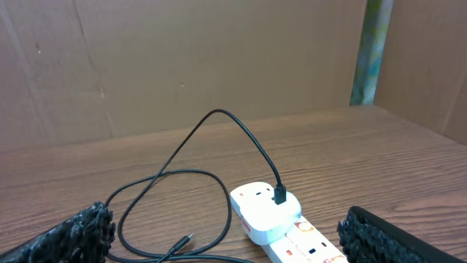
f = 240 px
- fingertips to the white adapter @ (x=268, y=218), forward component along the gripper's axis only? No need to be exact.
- It's 127 millimeters.
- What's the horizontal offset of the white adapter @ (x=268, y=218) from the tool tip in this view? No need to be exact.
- Something like 40 millimeters to the right.
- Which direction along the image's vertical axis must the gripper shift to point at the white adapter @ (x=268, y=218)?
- Go down.
